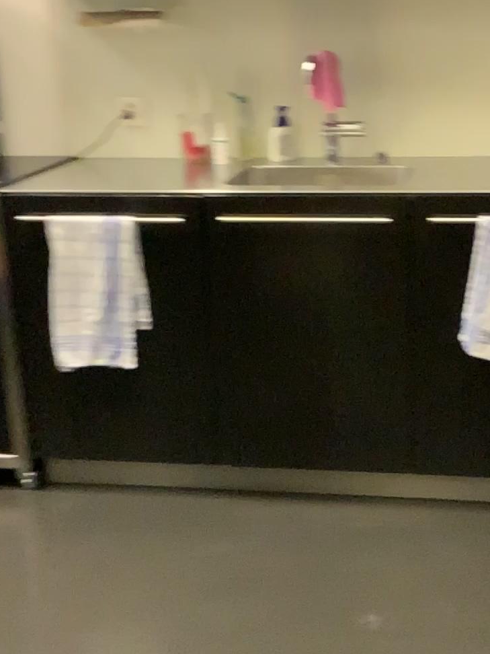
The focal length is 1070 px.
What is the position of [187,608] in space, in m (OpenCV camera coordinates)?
(-0.13, 0.66, 2.54)

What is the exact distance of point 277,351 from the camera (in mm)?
2915

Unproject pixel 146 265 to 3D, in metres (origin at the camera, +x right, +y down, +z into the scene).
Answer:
(-0.26, -0.16, 2.90)

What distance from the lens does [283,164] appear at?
10.6 feet

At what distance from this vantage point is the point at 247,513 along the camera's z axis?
3005 millimetres

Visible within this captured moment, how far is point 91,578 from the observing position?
106 inches

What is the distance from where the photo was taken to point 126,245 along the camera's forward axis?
2.87 meters

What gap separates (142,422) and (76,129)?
101 centimetres

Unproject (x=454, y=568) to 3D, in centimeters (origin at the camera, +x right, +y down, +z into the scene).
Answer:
(52, 60, 265)

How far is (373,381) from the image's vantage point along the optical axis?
9.46 ft

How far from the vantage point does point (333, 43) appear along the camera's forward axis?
10.6 feet

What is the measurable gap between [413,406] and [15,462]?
3.86 feet

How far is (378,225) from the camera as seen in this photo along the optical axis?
8.94 ft

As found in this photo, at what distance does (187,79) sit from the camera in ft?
10.9
